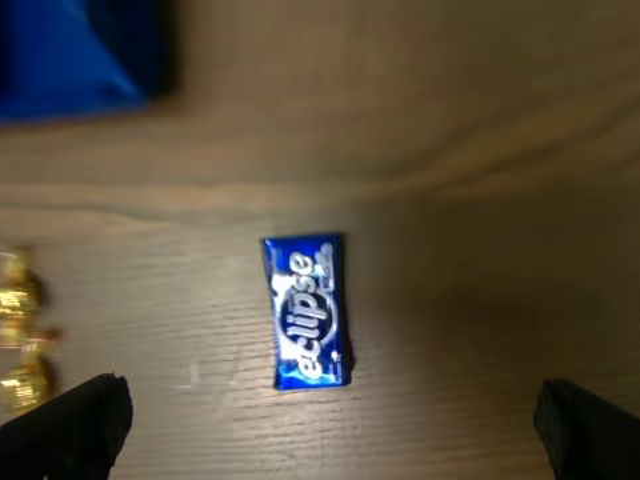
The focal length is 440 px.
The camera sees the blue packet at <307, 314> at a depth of 0.22 meters.
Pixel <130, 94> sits 0.20 meters from the camera.
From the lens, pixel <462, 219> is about 0.24 meters away.
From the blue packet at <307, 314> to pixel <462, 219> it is 0.10 meters.
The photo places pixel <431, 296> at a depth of 0.24 meters.
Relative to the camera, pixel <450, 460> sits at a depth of 0.23 meters.
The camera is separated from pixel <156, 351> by 0.25 meters.
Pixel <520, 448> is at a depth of 0.23 meters.
